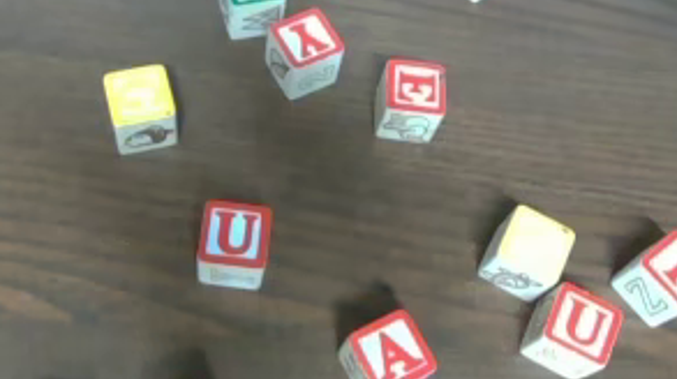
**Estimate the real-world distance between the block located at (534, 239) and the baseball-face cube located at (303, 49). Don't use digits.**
fifteen centimetres

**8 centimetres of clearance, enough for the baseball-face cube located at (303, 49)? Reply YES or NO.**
YES

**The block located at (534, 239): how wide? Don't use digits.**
three centimetres

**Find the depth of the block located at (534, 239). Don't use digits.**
thirty-five centimetres

